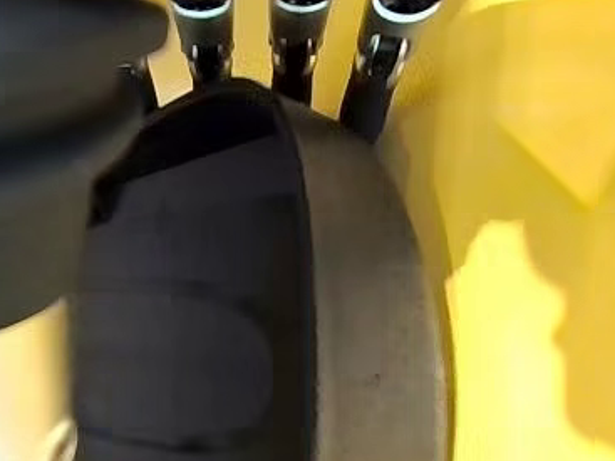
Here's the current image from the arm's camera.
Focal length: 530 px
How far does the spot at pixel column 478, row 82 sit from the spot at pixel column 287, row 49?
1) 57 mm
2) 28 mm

1

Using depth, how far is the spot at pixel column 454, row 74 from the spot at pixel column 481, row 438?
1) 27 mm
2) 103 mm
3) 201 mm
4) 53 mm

2

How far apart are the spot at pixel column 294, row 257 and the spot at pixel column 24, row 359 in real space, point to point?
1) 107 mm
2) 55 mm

1

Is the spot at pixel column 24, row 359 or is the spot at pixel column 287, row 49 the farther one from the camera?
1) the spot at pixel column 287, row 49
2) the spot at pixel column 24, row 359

1

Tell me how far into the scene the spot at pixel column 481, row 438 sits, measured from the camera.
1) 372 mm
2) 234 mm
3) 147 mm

3

